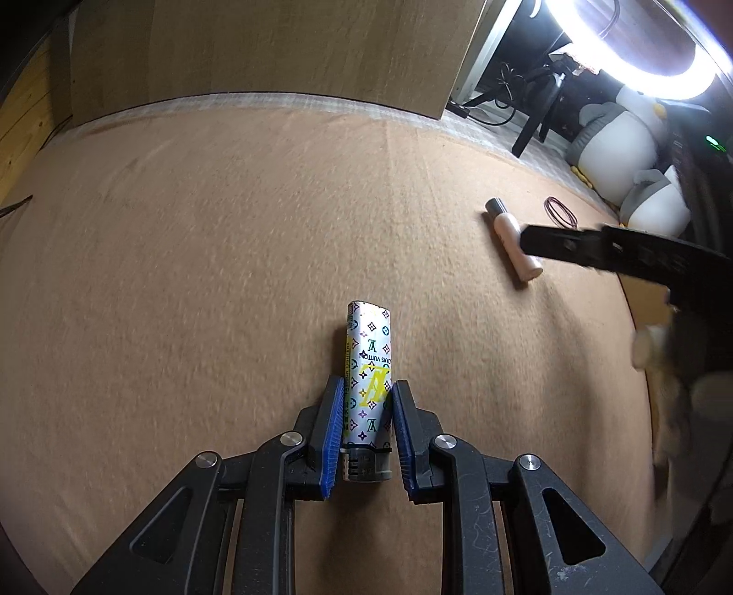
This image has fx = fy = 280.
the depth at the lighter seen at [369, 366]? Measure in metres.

0.12 metres

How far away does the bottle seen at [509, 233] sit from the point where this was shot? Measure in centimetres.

19 centimetres

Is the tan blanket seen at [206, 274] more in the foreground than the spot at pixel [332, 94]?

Yep

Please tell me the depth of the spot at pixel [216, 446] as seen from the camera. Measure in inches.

4 inches

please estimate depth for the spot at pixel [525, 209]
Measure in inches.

9 inches

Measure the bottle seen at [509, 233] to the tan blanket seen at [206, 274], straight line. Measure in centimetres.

20 centimetres

